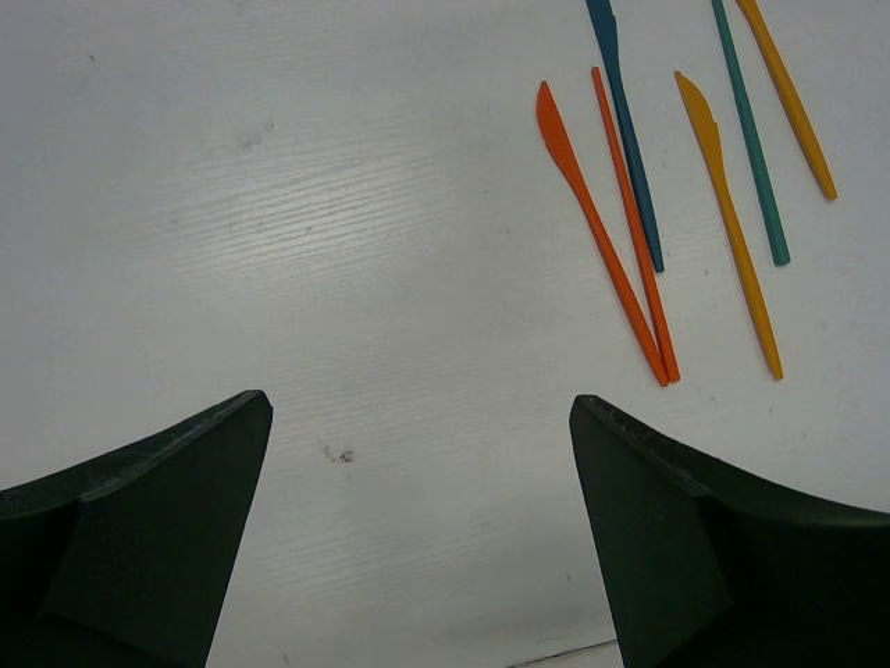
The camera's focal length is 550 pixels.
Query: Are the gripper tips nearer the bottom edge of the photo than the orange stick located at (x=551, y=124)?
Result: yes
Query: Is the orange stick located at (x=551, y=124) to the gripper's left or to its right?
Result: right
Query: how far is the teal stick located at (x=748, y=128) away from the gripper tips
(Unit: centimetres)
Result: approximately 28.3cm
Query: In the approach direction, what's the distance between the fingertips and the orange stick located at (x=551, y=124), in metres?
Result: approximately 0.211m
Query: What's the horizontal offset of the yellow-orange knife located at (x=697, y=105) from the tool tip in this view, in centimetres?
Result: right by 15.5cm
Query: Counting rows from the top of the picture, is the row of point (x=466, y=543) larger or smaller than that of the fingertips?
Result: larger
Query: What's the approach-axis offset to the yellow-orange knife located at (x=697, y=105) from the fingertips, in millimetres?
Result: approximately 225mm
